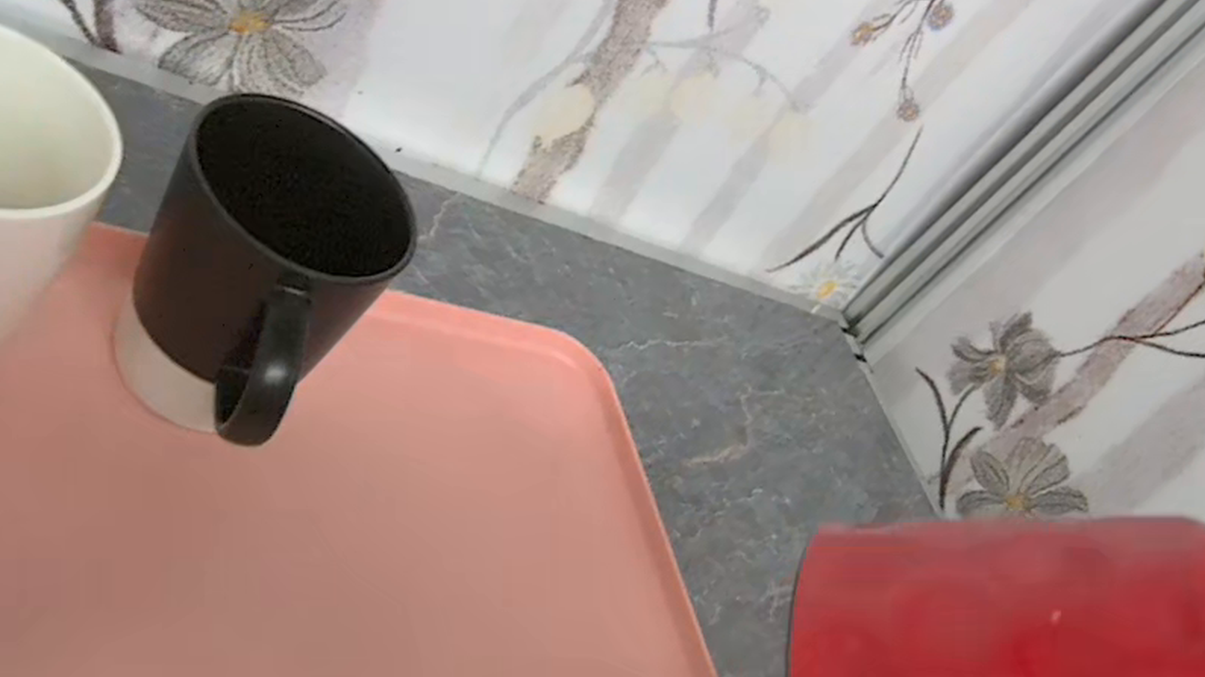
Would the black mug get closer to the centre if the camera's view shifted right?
no
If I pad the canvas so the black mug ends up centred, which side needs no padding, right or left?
right
